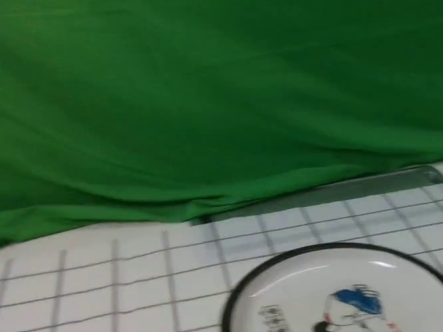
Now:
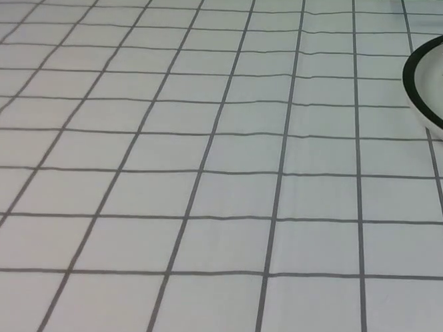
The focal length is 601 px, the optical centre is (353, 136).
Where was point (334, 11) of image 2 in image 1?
[147, 251]
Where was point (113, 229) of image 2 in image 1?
out of view
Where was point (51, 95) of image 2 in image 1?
out of view
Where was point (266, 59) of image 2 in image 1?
out of view
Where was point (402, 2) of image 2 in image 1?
[213, 227]
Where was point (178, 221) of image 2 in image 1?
out of view
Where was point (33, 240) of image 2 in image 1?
out of view
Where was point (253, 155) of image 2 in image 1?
out of view
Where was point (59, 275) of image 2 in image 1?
out of view
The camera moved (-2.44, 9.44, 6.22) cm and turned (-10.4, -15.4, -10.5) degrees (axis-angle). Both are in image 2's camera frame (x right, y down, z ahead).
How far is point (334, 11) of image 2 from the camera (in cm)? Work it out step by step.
Same point in image 1: (147, 251)
Lens distortion: small
With the camera's turn undone = (147, 251) rotated by (10.4, 15.4, 10.5) degrees = (311, 115)
Disparity in y = 115 - 11 = 104 px
Pixels from centre = 115 - 136 = -21 px
Depth = (focal length × move down - pixels from centre × move ahead) / disparity = (601 × 9.44 - (-21) × 6.22) / 104 = (5673.44 - (-130.62)) / 104 = 5804.06 / 104 = 55.8 cm
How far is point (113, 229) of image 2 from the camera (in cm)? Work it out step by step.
Same point in image 1: out of view, so can't triangulate
Depth by eye ≈ 31.4 cm
